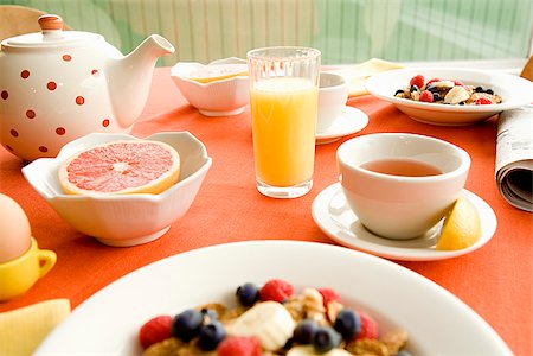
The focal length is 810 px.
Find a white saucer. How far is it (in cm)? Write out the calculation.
Pixel: (383, 247)
Opposite edges: (314, 218), (487, 240)
Apparent size = √((487 − 314)² + (240 − 218)²) = 174 px
Real size ≈ 14.0 cm
Distance from the camera = focal length × real size / apparent size = 810 × 14.0 / 174 = 65.2 cm
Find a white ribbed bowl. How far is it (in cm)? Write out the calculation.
Pixel: (122, 208)
Opposite edges: (44, 198), (200, 184)
Apparent size = √((200 − 44)² + (198 − 184)²) = 157 px
Real size ≈ 12.2 cm
Distance from the camera = focal length × real size / apparent size = 810 × 12.2 / 157 = 62.9 cm
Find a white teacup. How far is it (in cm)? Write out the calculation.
Pixel: (400, 191)
Opposite edges: (339, 178), (464, 182)
Apparent size = √((464 − 339)² + (182 − 178)²) = 125 px
Real size ≈ 9.9 cm
Distance from the camera = focal length × real size / apparent size = 810 × 9.9 / 125 = 64.2 cm
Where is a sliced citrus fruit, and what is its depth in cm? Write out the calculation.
Pixel: (121, 169)
Opposite edges: (59, 175), (179, 163)
Apparent size = √((179 − 59)² + (175 − 163)²) = 121 px
Real size ≈ 10.1 cm
Distance from the camera = focal length × real size / apparent size = 810 × 10.1 / 121 = 67.6 cm
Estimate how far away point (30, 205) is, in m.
0.721
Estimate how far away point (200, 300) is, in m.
0.563
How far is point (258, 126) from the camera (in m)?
0.754
